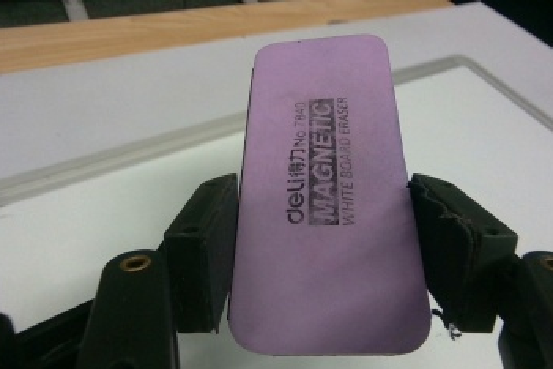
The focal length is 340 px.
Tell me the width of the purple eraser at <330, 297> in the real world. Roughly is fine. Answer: 0.05 meters
